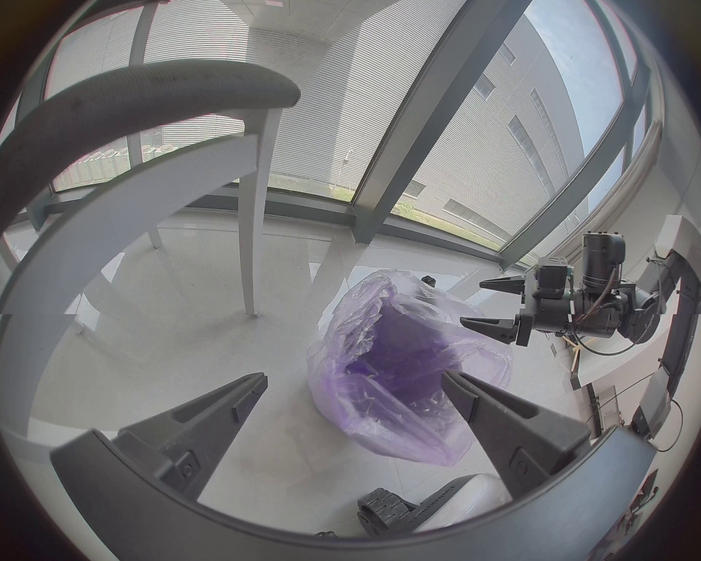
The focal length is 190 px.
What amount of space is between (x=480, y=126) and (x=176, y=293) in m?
1.149

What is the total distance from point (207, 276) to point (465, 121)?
1.000 m

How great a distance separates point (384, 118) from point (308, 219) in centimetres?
44.2

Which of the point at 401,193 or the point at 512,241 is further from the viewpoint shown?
the point at 512,241

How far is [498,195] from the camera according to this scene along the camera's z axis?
2.778ft

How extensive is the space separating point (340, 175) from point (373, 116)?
0.230 meters

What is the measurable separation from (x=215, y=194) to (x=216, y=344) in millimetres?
479

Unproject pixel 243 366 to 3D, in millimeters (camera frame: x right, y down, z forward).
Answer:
(-230, 184, 352)

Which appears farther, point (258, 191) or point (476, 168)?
point (476, 168)

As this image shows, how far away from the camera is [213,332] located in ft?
1.183

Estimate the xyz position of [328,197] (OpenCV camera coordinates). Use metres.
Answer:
(-0.086, -0.325, 0.706)

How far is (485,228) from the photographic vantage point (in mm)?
1066

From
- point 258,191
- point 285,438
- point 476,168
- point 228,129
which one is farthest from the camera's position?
point 476,168

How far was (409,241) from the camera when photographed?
92.1 cm

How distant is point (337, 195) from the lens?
70.8cm

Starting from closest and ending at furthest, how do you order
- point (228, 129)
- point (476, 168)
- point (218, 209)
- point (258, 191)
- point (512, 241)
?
point (258, 191) < point (228, 129) < point (218, 209) < point (476, 168) < point (512, 241)

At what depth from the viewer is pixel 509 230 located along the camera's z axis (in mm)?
1125

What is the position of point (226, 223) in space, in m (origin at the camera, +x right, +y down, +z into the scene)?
(-0.405, -0.188, 0.538)

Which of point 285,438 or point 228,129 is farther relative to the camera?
point 228,129

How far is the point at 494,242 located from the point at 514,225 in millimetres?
205

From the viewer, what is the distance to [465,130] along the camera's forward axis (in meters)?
0.544

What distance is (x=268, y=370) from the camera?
1.215 ft

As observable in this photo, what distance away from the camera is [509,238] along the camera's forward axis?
3.973ft
